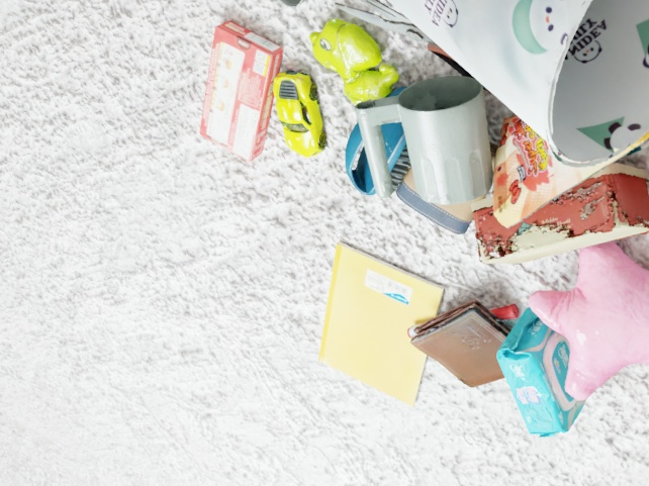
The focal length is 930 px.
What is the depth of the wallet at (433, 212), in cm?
98.8
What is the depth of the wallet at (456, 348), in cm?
107.1
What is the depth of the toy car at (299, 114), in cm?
103.4
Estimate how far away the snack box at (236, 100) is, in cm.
105.5
